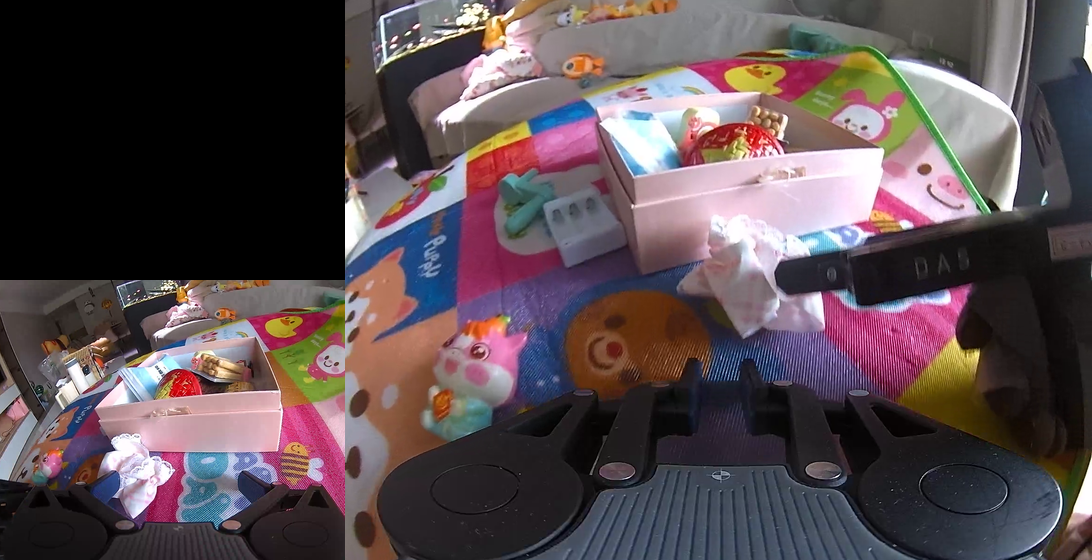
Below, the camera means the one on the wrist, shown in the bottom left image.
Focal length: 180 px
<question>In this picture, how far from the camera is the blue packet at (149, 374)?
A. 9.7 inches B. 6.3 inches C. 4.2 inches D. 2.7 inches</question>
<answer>A.</answer>
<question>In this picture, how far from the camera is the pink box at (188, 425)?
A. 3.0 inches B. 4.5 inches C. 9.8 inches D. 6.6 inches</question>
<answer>D.</answer>
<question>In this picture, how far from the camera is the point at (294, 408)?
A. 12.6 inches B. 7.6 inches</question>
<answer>B.</answer>
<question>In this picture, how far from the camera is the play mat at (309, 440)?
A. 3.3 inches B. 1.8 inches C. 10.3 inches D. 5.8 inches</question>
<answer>D.</answer>
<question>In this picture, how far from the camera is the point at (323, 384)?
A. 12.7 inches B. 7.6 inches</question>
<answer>B.</answer>
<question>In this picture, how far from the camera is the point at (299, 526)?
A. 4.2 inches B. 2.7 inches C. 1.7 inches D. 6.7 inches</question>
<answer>C.</answer>
